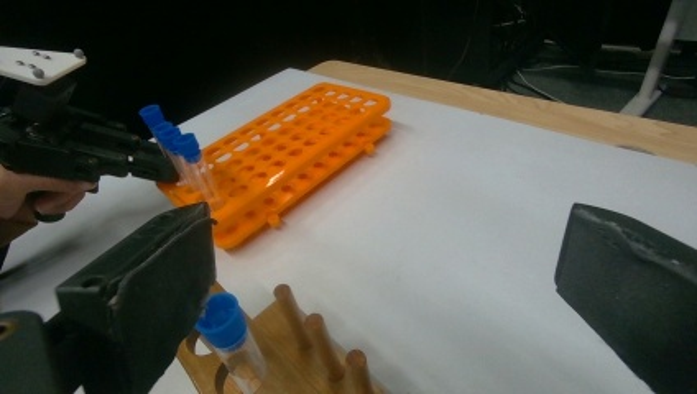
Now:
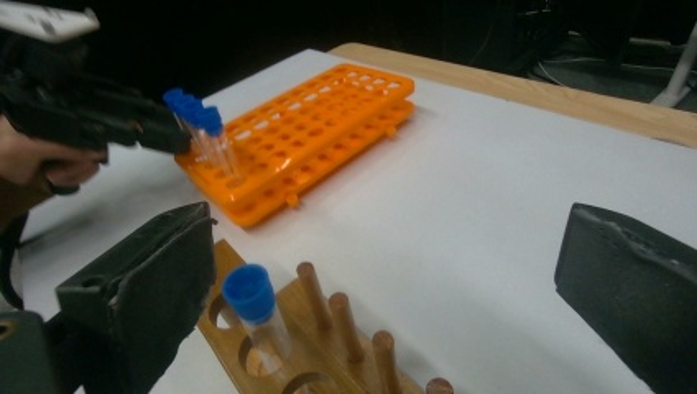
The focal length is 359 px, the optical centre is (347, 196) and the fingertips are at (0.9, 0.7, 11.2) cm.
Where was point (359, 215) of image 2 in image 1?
[340, 233]
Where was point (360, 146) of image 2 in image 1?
[340, 164]
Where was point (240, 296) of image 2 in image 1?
[212, 324]
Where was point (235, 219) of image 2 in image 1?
[217, 241]
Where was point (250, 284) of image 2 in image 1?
[222, 312]
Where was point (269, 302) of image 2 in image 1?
[241, 328]
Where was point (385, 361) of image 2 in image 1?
[359, 379]
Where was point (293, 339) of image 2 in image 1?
[268, 362]
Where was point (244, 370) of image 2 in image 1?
out of view
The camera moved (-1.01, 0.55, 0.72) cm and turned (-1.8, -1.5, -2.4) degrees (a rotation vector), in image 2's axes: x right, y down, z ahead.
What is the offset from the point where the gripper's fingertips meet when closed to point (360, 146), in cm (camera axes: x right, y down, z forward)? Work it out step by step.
Same point in image 1: (340, 164)
Lens distortion: small
Corrected for the turn = (340, 164) rotated by (1.8, 1.5, 2.4) degrees = (351, 153)
Shift in x = 351 - 360 = -9 px, too small to triangulate
Estimated depth ≈ 36.9 cm
Right of the camera = (x - centre x) · depth / focal length = (360 - 347) · 36.9 / 359 = 1.3 cm
Down from the camera = (y - centre y) · depth / focal length = (146 - 196) · 36.9 / 359 = -5.1 cm
Offset = (right, down, depth) - fingertips = (1.3, -5.1, 36.9) - (0.9, 0.7, 11.2) = (0.4, -5.8, 25.7) cm
Would the fingertips close on that exact spot? no
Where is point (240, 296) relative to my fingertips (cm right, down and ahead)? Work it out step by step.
Same point in image 1: (212, 324)
Lens distortion: small
Corrected for the turn = (212, 324) rotated by (1.8, 1.5, 2.4) degrees = (219, 305)
Shift in x = 219 - 240 = -21 px
Pixels from centre = 219 - 347 = -128 px
Depth = (focal length · move right - pixels from centre · move ahead) / shift = (359 · (-1.01) - (-128) · 0.72) / (-21) = (-362.59 - (-92.16)) / (-21) = -270.43 / (-21) = 12.9 cm
Right of the camera = (x - centre x) · depth / focal length = (240 - 347) · 12.9 / 359 = -3.8 cm
Down from the camera = (y - centre y) · depth / focal length = (296 - 196) · 12.9 / 359 = 3.6 cm
Offset = (right, down, depth) - fingertips = (-3.8, 3.6, 12.9) - (0.9, 0.7, 11.2) = (-4.7, 2.9, 1.7) cm
Would the fingertips close on that exact spot? no
